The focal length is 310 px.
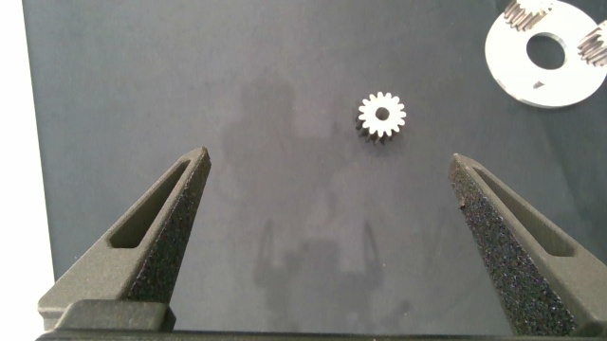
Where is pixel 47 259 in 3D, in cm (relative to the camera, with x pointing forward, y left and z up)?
(33.6, 28.2, -9.8)

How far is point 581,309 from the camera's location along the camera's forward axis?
0.216 ft

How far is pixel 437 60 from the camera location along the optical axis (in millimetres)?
375

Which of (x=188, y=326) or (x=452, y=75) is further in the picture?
(x=452, y=75)

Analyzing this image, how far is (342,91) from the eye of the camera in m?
0.37

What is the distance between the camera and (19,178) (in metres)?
0.35

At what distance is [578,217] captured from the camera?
1.108ft

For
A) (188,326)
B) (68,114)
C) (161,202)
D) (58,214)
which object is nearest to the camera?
(161,202)

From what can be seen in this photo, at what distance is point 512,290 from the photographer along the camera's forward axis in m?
0.09

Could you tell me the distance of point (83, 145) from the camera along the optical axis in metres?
0.36

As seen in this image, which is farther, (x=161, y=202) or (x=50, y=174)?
(x=50, y=174)

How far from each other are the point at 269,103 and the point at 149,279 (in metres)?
0.31

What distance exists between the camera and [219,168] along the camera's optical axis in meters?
0.35

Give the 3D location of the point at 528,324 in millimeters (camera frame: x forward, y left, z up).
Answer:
(79, -58, -40)

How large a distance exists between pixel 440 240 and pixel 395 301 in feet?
0.27

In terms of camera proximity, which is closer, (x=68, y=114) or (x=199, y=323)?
(x=199, y=323)

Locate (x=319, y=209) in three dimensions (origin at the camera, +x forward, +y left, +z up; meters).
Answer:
(0.344, -0.018, -0.044)

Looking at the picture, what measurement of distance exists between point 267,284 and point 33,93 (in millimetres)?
369

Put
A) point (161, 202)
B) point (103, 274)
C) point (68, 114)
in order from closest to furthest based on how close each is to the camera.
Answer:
point (103, 274) → point (161, 202) → point (68, 114)

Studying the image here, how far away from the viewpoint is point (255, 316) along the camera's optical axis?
1.064ft

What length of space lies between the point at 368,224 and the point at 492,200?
0.817 feet

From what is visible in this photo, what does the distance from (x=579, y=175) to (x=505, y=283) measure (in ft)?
1.19

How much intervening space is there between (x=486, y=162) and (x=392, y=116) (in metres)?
0.12
